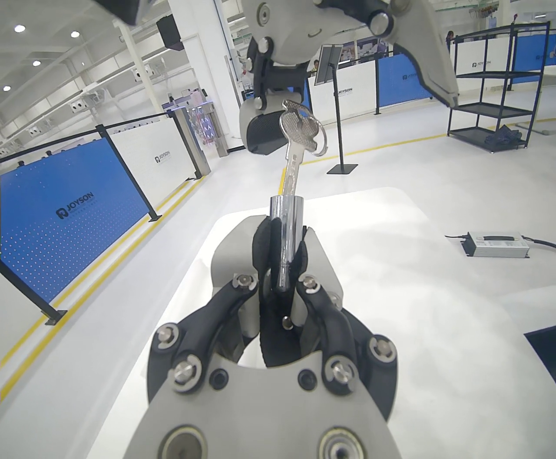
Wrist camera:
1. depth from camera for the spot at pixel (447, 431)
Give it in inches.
7.6 in
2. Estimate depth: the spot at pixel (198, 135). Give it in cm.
461.2 cm
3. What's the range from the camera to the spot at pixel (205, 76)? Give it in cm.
430.9 cm
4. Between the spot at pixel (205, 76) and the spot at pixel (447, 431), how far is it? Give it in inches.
222.5 in
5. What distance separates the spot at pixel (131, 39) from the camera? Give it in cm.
404.0 cm
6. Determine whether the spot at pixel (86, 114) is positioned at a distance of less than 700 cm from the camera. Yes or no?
yes
